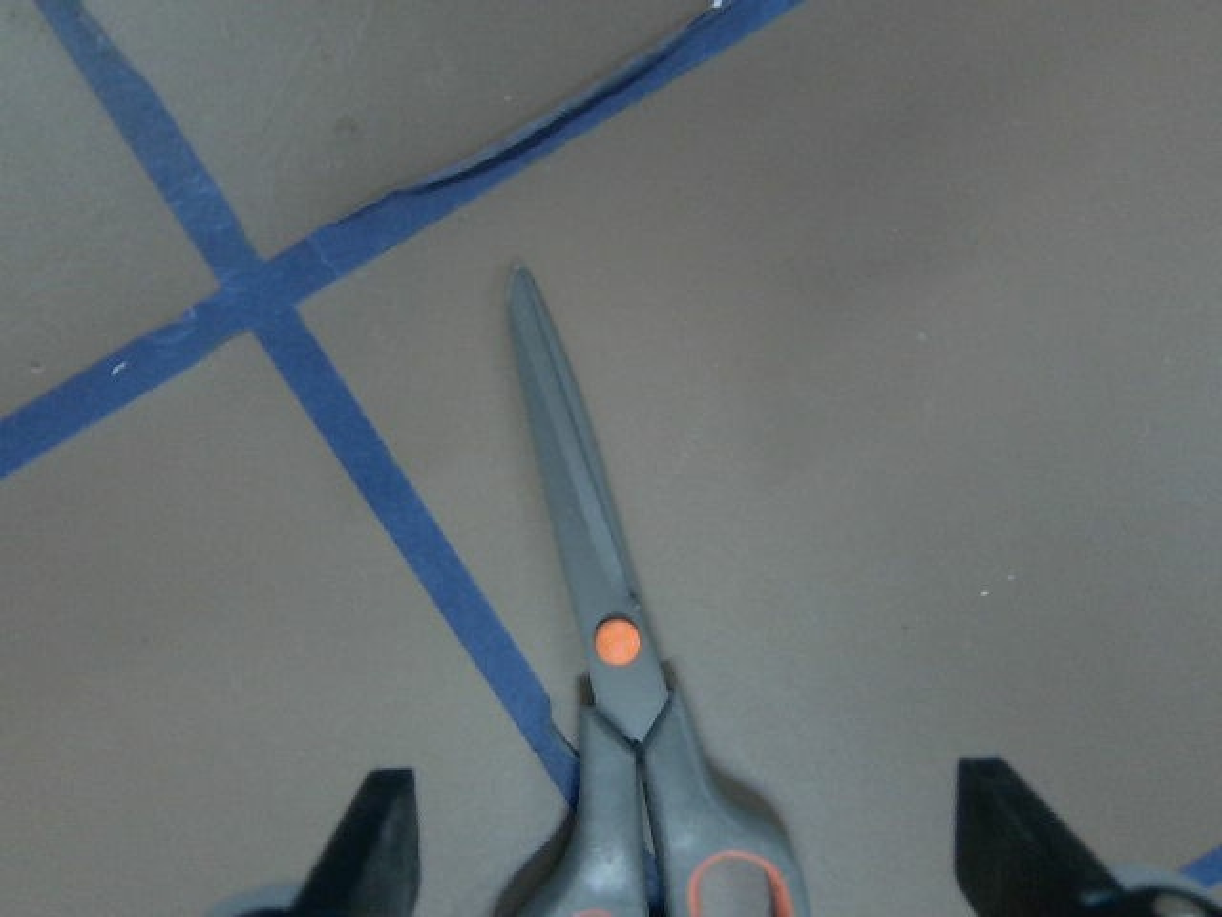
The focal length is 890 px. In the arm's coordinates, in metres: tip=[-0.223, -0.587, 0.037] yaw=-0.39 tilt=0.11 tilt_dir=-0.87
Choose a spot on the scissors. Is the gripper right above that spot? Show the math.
Scissors: pixel (638, 736)
Spot straight below the gripper: (653, 698)
Gap right in the image ≈ -0.003 m
Gap up in the image ≈ -0.009 m
Image right, in the arm's axes = (cos(yaw), sin(yaw)) = (cos(-0.39), sin(-0.39)) = (0.925, -0.380)
Image up, in the arm's axes = (-sin(yaw), cos(yaw)) = (0.380, 0.925)
Move = gap right · image right + gap up · image up = -0.003 · (0.925, -0.380) + (-0.009) · (0.380, 0.925) = (-0.006, -0.007) m
Goal = tip + move = (-0.223, -0.587) + (-0.006, -0.007) = (-0.229, -0.594) m
Length of the move = √((-0.006)² + (-0.007)²) = 0.009 m
Lined up (within 0.02 m)? 0.009 < 0.02, so yes
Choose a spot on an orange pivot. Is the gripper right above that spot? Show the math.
Orange pivot: pixel (617, 639)
Spot straight below the gripper: (653, 698)
Gap right in the image ≈ -0.008 m
Gap up in the image ≈ 0.014 m
Image right, in the arm's axes = (cos(yaw), sin(yaw)) = (cos(-0.39), sin(-0.39)) = (0.925, -0.380)
Image up, in the arm's axes = (-sin(yaw), cos(yaw)) = (0.380, 0.925)
Move = gap right · image right + gap up · image up = -0.008 · (0.925, -0.380) + 0.014 · (0.380, 0.925) = (-0.002, 0.016) m
Goal = tip + move = (-0.223, -0.587) + (-0.002, 0.016) = (-0.225, -0.571) m
Length of the move = √((-0.002)² + 0.016²) = 0.016 m
Lined up (within 0.02 m)? 0.016 < 0.02, so yes
